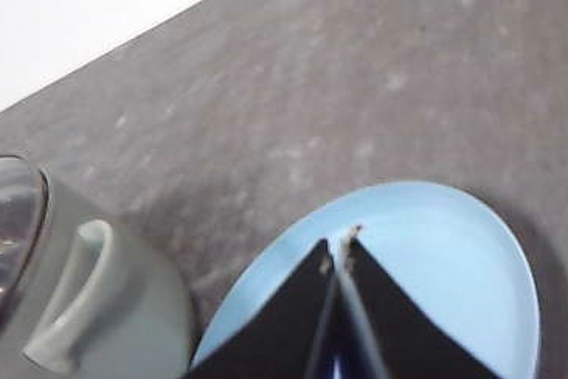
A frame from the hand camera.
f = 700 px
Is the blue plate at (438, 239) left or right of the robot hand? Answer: Right
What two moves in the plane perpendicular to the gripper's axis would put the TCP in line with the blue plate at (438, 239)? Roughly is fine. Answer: 5 cm right; 12 cm down
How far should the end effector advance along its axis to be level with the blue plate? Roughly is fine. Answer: ~21 cm
